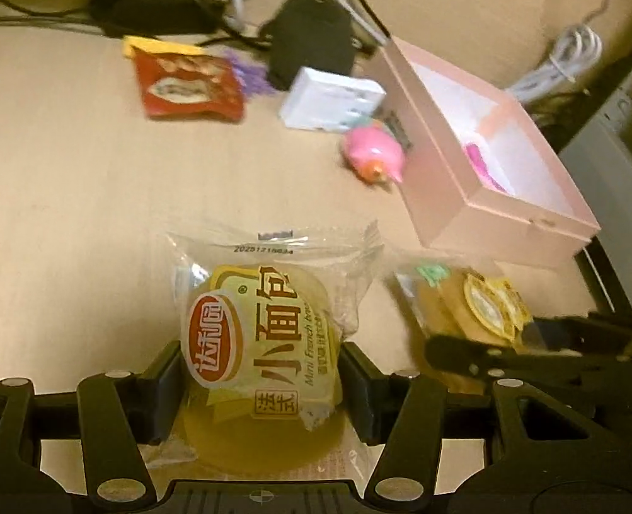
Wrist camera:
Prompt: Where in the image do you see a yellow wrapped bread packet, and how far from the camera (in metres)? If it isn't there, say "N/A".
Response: x=264, y=346, 0.130 m

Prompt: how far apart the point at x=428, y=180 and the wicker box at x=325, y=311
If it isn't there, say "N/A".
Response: N/A

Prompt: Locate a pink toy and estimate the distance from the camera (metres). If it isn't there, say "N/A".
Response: x=375, y=151, 0.338 m

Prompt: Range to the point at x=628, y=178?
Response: 0.439 m, roughly.

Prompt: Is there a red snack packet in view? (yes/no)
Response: Yes.

